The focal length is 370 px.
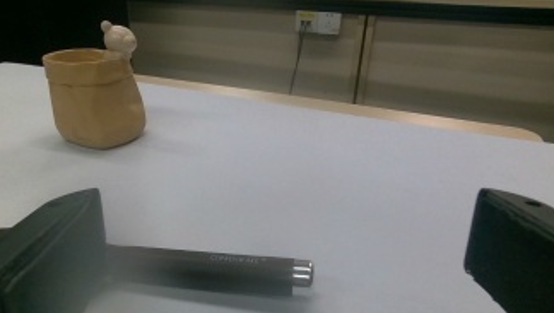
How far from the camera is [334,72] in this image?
5.064 feet

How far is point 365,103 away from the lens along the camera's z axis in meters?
1.565

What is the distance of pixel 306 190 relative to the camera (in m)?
0.282

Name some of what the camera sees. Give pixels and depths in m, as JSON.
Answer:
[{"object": "handle", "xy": [209, 267], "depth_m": 0.185}]

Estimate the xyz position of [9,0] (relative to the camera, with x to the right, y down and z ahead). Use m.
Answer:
(-0.716, -0.417, 0.960)

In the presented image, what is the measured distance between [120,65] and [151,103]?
0.423 feet

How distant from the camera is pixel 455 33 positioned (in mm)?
1361

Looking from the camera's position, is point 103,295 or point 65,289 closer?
point 65,289

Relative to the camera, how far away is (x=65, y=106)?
318mm

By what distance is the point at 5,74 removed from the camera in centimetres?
54.7

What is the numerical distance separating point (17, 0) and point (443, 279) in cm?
122.0

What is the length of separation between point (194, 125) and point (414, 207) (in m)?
0.232

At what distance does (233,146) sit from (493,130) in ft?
1.124

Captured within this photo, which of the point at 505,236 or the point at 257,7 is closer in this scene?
the point at 505,236

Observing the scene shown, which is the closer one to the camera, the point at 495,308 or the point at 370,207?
the point at 495,308

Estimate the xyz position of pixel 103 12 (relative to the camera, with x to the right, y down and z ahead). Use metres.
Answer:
(-0.606, -0.502, 1.278)

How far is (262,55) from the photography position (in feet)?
5.259

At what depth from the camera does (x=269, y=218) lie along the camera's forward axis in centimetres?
25.0
